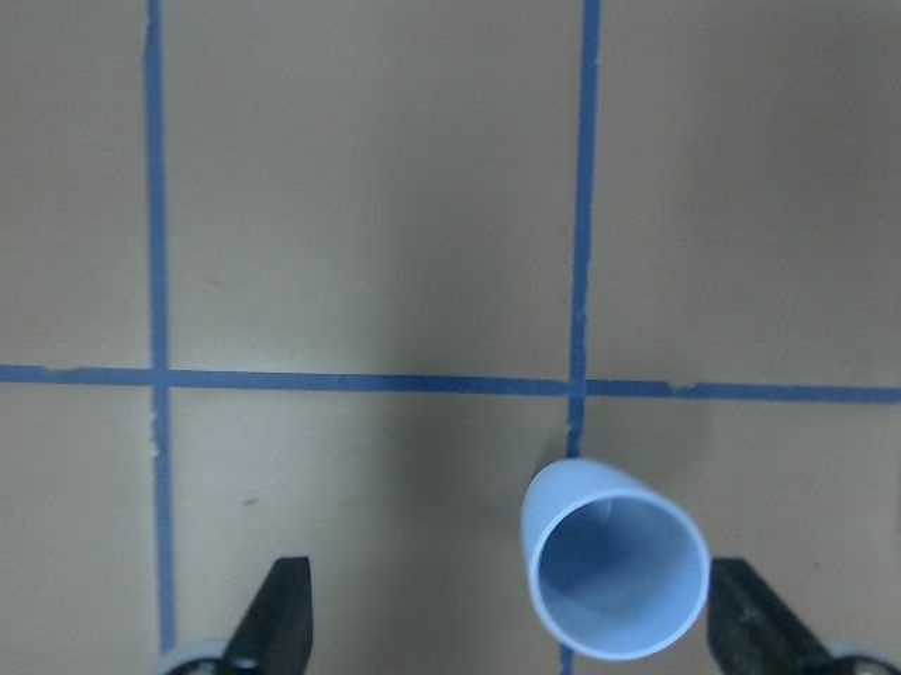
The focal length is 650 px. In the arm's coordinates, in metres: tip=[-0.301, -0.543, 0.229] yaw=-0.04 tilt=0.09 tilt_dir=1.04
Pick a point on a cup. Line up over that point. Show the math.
Cup: pixel (617, 558)
Where the gripper would land: (463, 426)
Offset right in the image ~ 0.082 m
Offset up in the image ~ -0.072 m
Image right, in the arm's axes = (cos(yaw), sin(yaw)) = (cos(-0.04), sin(-0.04)) = (0.999, -0.040)
Image up, in the arm's axes = (-sin(yaw), cos(yaw)) = (0.040, 0.999)
Move = offset right * image right + offset up * image up = 0.082 * (0.999, -0.040) + (-0.072) * (0.040, 0.999) = (0.079, -0.075) m
New position = tip + move = (-0.301, -0.543) + (0.079, -0.075) = (-0.222, -0.618) m
Length of the move = sqrt(0.079**2 + (-0.075)**2) = 0.109 m
Lined up already (within 0.02 m)? 0.109 >= 0.02, so no
